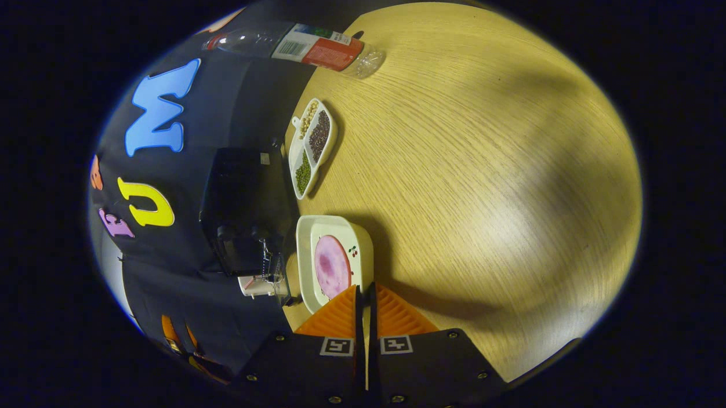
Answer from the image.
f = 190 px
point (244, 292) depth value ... 50.1 centimetres.
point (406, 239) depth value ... 13.1 centimetres.
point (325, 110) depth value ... 22.2 centimetres.
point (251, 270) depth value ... 42.8 centimetres.
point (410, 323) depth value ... 7.7 centimetres.
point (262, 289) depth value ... 54.3 centimetres.
